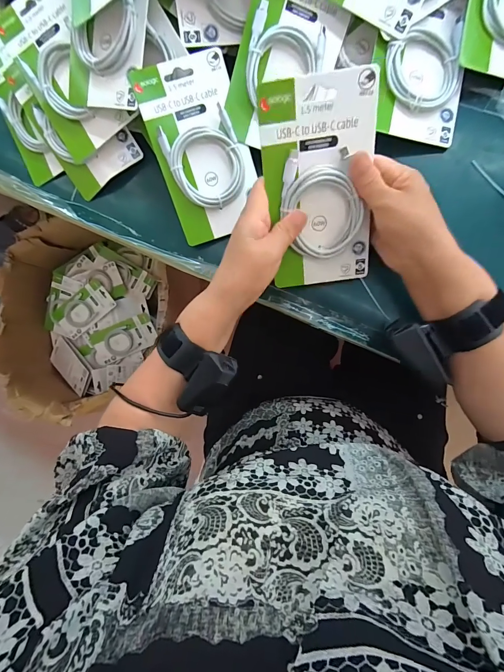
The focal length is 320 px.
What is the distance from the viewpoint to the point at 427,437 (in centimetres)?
49.5

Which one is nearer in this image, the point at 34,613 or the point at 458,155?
the point at 34,613

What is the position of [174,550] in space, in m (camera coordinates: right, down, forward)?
(-0.051, 0.141, 0.213)

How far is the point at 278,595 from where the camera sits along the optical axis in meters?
0.192

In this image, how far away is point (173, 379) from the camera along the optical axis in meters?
0.333

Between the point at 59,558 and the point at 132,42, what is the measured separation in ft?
1.507

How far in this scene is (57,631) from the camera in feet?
0.557

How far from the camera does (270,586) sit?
0.197 m

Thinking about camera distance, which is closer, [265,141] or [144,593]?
[144,593]

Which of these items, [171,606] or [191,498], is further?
[191,498]

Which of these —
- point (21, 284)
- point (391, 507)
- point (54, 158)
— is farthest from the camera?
point (21, 284)

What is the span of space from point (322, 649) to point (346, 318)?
0.920ft

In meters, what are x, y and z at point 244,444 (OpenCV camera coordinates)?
(-0.010, 0.140, 0.417)

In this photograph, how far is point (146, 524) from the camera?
0.794ft

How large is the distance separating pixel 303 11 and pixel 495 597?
499 millimetres

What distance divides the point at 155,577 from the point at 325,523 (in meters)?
0.117

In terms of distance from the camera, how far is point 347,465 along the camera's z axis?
29.4 centimetres

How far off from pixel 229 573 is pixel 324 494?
3.94 inches

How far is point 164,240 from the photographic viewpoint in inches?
16.21

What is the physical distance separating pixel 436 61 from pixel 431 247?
23.0 centimetres

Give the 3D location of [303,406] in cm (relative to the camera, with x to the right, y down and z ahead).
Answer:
(7.0, 9.6, 44.2)

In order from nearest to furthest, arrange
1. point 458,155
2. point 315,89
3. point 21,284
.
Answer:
point 315,89 → point 458,155 → point 21,284

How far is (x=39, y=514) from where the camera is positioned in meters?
0.249
